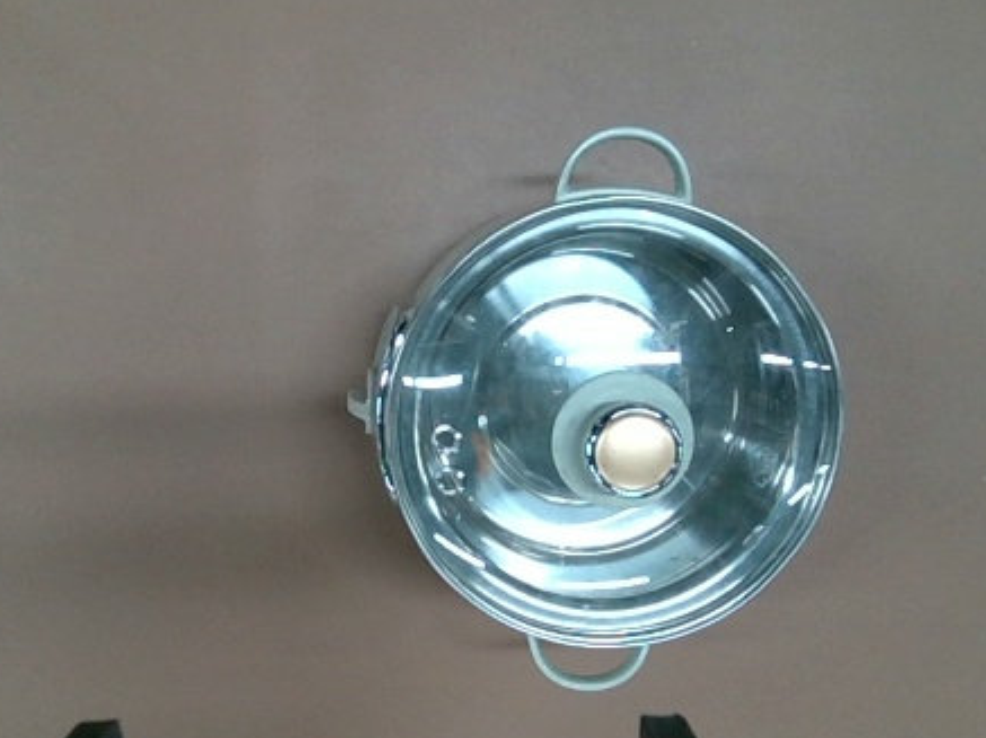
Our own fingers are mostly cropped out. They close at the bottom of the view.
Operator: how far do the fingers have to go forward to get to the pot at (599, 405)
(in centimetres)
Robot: ~26.0 centimetres
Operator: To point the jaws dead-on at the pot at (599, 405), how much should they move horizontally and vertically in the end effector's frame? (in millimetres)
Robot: Right 89 millimetres and up 34 millimetres
